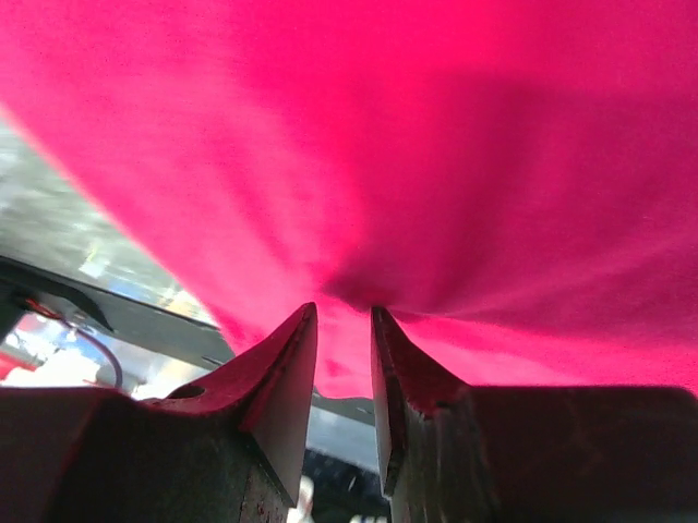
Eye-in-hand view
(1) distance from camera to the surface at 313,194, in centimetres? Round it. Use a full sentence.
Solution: The estimated depth of the surface at 313,194 from the camera is 11 cm.
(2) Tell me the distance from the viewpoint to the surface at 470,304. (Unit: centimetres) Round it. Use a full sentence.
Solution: The camera is separated from the surface at 470,304 by 13 cm.
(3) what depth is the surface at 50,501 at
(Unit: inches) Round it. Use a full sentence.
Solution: The camera is separated from the surface at 50,501 by 1 in.
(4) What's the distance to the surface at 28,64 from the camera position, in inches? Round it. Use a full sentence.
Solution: Along the camera's viewing axis, the surface at 28,64 is 4 in out.
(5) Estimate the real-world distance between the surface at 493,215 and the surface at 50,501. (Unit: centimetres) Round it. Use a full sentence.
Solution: From the surface at 493,215 to the surface at 50,501 it is 9 cm.
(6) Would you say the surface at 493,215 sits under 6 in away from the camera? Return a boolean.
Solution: true
